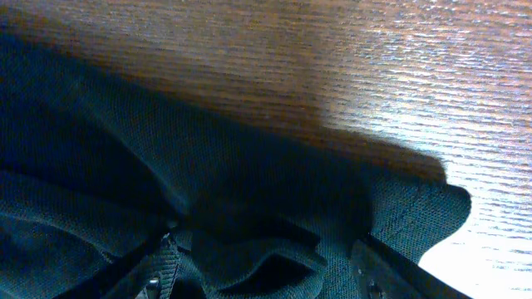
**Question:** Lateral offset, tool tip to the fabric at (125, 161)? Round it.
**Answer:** Just about 5cm left.

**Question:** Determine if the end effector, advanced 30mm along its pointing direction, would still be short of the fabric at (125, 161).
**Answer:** Nope.

